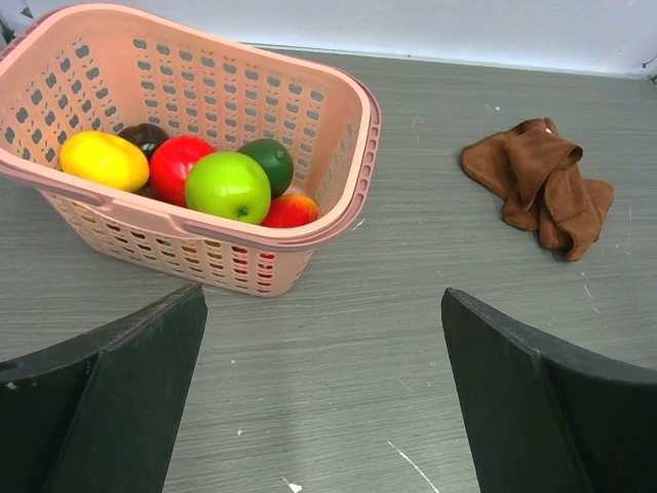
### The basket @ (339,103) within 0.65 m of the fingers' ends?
yes

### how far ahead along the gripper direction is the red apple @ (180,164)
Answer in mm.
236 mm

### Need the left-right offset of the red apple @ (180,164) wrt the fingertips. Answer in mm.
left 147 mm

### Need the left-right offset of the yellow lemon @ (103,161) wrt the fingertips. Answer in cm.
left 20.4 cm

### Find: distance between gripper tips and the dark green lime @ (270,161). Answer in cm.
28.7 cm

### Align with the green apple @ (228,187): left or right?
left

